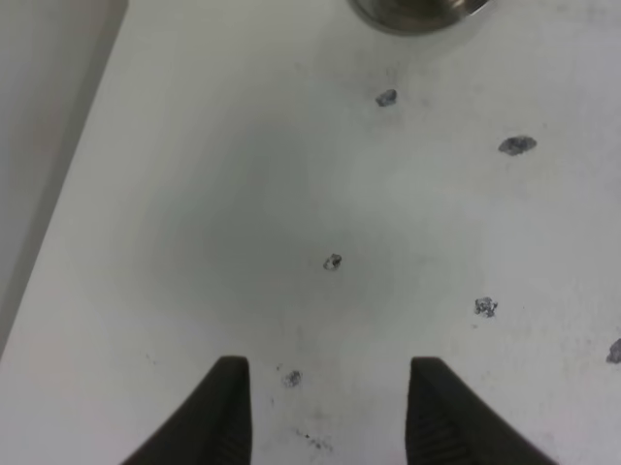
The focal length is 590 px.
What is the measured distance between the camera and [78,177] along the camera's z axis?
39.0 cm

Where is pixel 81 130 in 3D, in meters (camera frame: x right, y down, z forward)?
(-0.157, -0.072, 0.399)

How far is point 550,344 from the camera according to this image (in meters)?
0.280

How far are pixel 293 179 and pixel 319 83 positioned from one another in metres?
0.057

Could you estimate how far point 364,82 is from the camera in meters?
0.327

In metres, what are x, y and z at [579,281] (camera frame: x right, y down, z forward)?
(0.124, 0.021, 0.278)

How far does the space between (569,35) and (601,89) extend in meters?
0.032

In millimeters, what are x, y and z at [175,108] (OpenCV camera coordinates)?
(-88, -81, 369)

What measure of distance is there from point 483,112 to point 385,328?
122 mm

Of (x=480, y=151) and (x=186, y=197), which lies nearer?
(x=480, y=151)

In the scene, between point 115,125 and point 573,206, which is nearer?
point 573,206

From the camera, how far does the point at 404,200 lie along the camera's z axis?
12.28 inches

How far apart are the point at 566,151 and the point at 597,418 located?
125 millimetres

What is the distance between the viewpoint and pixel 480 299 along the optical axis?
293mm

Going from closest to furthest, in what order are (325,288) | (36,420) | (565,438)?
(565,438)
(325,288)
(36,420)

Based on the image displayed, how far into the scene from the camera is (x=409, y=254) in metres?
0.307

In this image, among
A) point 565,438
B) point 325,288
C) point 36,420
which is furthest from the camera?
point 36,420

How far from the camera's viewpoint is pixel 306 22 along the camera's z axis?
1.128 ft

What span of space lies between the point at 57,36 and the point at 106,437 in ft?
0.857

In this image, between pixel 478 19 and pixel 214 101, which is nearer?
pixel 478 19

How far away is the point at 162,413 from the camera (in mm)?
348

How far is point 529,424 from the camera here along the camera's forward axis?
27.9 cm

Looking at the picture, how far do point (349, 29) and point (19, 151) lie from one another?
0.234 meters
